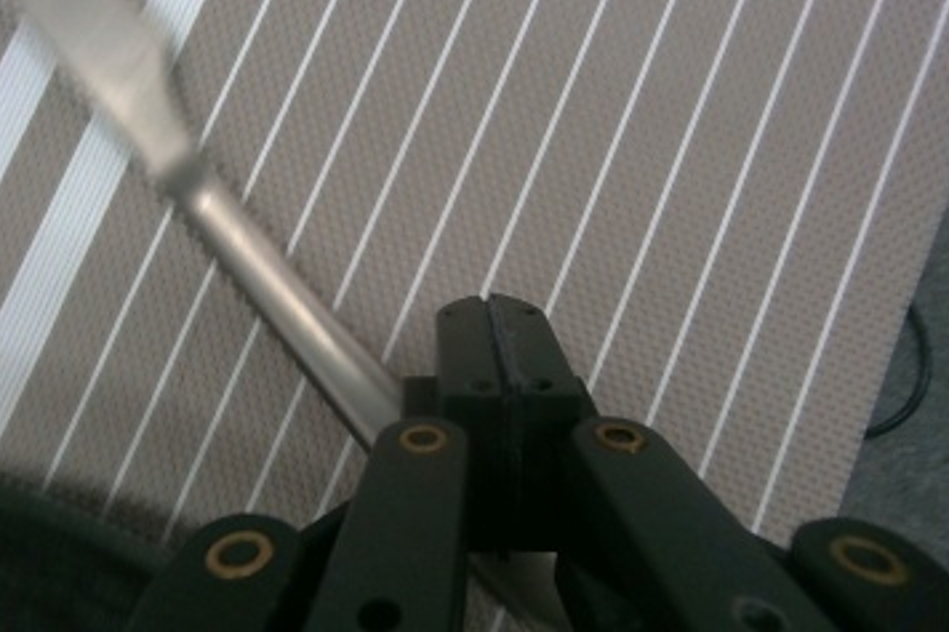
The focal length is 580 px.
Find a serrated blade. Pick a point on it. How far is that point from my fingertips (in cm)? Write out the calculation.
Where the fingertips would meet: pixel (476, 345), depth: about 11.2 cm
Serrated blade: pixel (113, 52), depth: about 11.8 cm
Forward = object depth - fingertip depth = 11.8 - 11.2 = 0.6 cm
Right of the fingertips: about -7.4 cm
Down from the fingertips: about -6.0 cm
Straight-line distance = sqrt(forward^2 + right^2 + down^2) = sqrt(0.6^2 + (-7.4)^2 + (-6.0)^2) = 9.5 cm
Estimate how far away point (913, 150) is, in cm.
11.6
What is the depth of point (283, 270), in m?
0.114
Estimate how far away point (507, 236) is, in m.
0.115
